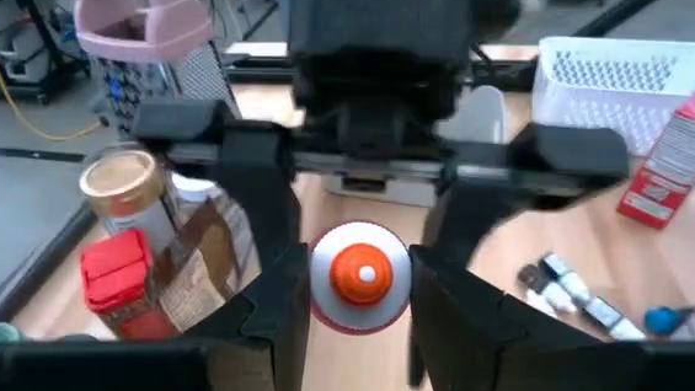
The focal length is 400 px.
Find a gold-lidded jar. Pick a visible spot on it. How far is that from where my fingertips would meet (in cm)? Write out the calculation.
Where the fingertips would meet: pixel (361, 266), depth ≈ 11.0 cm
Gold-lidded jar: pixel (122, 178), depth ≈ 31.1 cm
Ahead = object depth - fingertip depth = 31.1 - 11.0 = 20.1 cm
Right of the fingertips ≈ -16.9 cm
Down from the fingertips ≈ -3.3 cm
Distance = √(ahead² + right² + down²) = √(20.1² + (-16.9)² + (-3.3)²) = 26.5 cm
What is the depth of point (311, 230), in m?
0.413
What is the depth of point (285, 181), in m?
0.147
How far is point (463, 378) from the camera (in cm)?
7.1
